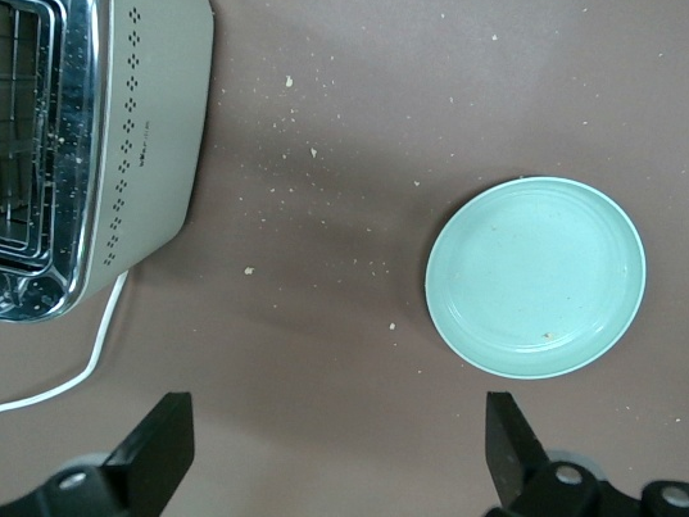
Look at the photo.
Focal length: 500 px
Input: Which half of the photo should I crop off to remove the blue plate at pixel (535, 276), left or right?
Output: right
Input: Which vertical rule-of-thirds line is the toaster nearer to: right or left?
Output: left
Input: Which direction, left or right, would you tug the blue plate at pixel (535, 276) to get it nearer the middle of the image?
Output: left
